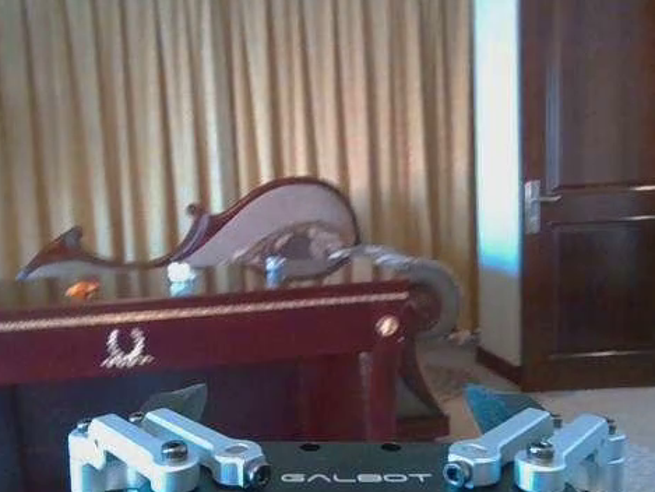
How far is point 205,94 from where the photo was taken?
3.11 metres

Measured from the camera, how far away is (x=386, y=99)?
10.999 ft

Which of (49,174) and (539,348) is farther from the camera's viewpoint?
(49,174)

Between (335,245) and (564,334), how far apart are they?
1.18 m

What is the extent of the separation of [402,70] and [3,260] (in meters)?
2.57

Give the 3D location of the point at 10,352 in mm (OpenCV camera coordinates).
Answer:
(-620, 209, 1037)

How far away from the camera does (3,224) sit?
297.3 centimetres

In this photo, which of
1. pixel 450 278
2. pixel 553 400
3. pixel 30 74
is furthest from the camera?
pixel 30 74

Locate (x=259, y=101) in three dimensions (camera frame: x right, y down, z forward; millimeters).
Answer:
(-399, -841, 3208)

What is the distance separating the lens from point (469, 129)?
342.1cm

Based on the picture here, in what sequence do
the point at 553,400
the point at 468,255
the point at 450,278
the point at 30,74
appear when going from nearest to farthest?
the point at 450,278 → the point at 553,400 → the point at 30,74 → the point at 468,255

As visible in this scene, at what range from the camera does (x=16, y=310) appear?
3.373 feet

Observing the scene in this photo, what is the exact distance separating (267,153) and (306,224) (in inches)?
35.44

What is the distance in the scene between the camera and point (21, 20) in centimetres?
291.2

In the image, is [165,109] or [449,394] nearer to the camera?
[449,394]

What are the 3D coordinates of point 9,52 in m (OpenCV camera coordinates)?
(-1.713, -1.042, 2.912)

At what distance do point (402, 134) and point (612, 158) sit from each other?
124.1 cm

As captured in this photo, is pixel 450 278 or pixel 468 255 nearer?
pixel 450 278

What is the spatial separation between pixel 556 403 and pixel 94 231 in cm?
255.8

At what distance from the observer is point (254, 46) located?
10.431 feet

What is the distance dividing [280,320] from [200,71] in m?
2.36

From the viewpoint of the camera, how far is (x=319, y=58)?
10.690ft

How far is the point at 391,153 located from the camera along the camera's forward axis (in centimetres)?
339.0
